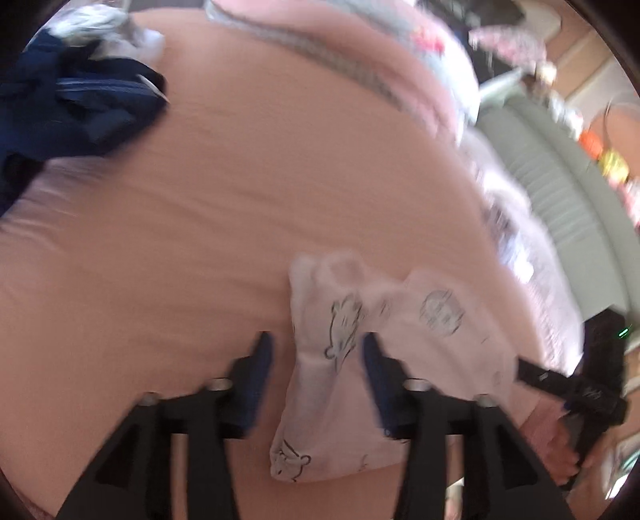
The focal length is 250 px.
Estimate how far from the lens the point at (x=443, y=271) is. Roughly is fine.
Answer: Looks like 25 centimeters.
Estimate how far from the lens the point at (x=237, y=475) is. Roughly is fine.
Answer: Looks like 9 centimeters.
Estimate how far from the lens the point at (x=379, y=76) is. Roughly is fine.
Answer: Looks like 49 centimeters.
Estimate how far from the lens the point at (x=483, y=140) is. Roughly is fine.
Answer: Looks like 95 centimeters.
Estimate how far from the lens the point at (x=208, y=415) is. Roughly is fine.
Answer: Looks like 6 centimeters.
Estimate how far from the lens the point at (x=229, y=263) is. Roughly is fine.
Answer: Looks like 14 centimeters.
